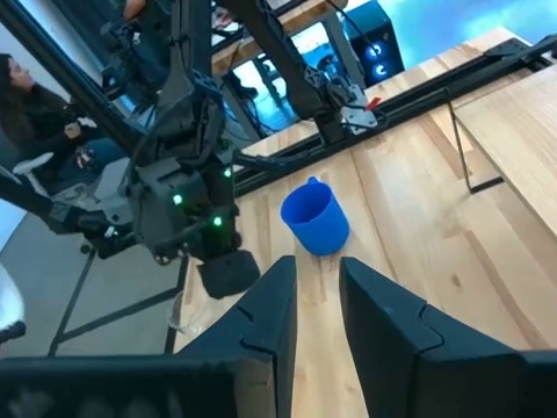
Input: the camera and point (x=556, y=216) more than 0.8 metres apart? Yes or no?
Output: No
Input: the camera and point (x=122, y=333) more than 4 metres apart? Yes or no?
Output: No
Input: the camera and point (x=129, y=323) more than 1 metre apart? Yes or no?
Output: Yes
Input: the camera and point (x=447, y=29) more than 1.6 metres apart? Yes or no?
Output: Yes
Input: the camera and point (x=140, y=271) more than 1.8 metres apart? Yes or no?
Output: Yes
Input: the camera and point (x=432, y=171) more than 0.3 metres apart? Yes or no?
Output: Yes
